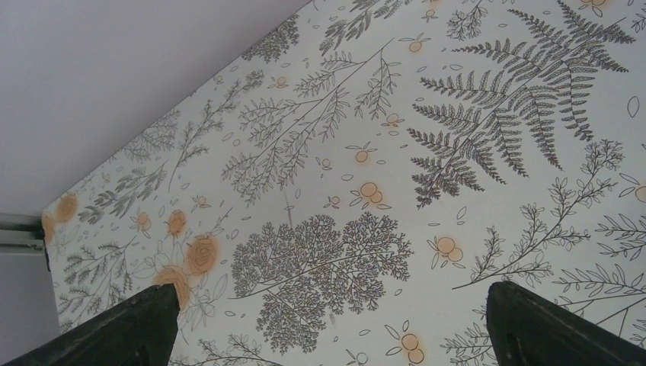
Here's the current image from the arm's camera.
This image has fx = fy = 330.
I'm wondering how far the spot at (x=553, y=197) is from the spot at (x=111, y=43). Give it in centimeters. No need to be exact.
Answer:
32
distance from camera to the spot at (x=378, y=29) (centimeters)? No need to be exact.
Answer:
25
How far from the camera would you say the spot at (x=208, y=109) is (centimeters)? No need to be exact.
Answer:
29
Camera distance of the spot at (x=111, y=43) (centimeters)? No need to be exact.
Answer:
25
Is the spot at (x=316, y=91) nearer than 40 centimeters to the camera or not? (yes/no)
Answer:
yes
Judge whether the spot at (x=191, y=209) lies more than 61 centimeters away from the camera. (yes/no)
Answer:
no
